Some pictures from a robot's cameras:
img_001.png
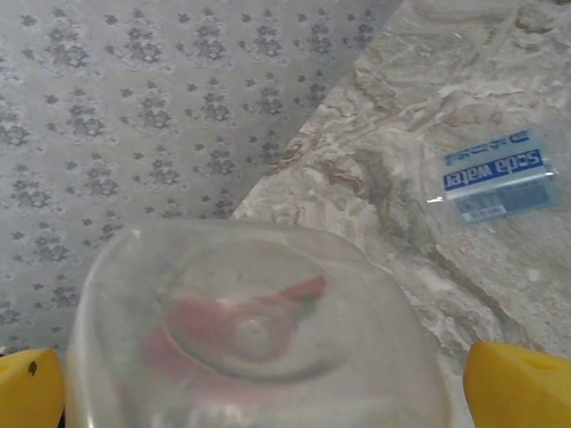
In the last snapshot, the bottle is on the right.
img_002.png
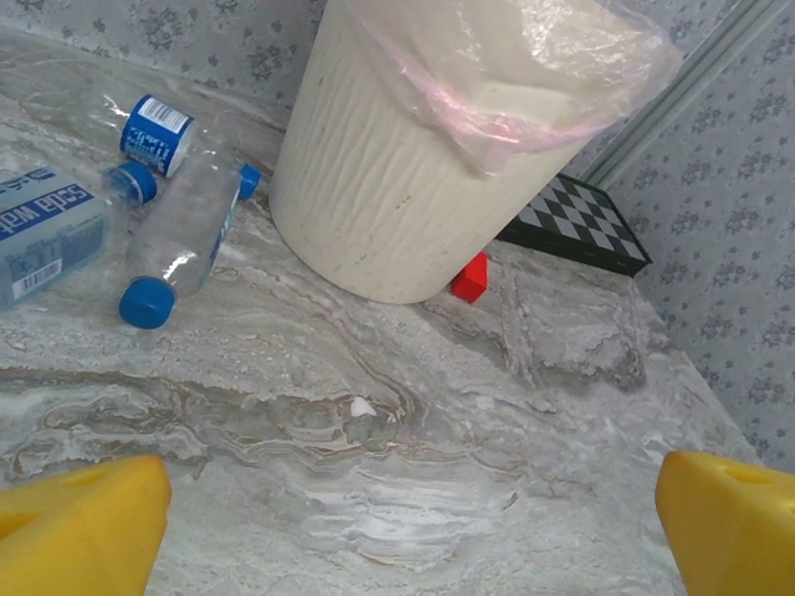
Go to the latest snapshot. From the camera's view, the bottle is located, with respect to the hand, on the left.
